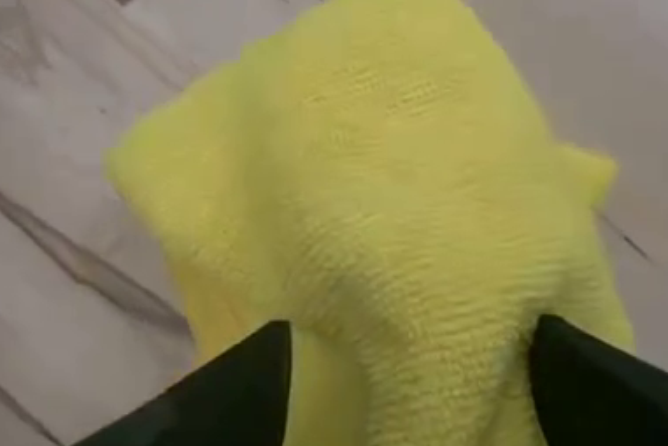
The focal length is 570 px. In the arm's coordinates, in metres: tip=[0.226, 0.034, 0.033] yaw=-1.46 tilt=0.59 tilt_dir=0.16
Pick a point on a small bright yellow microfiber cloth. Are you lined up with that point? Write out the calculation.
Small bright yellow microfiber cloth: at (355, 185)
Where the gripper would land: (410, 339)
Offset right in the picture ≈ -0.011 m
Offset up in the picture ≈ 0.033 m
Picture right, in the arm's axes = (cos(yaw), sin(yaw)) = (cos(-1.46), sin(-1.46)) = (0.111, -0.994)
Picture up, in the arm's axes = (-sin(yaw), cos(yaw)) = (0.994, 0.111)
Move = offset right × picture right + offset up × picture up = -0.011 × (0.111, -0.994) + 0.033 × (0.994, 0.111) = (0.032, 0.015) m
New position = tip + move = (0.226, 0.034) + (0.032, 0.015) = (0.258, 0.049) m
Distance to move = √(0.032² + 0.015²) = 0.035 m
Lined up (within 0.02 m)? 0.035 ≥ 0.02, so no
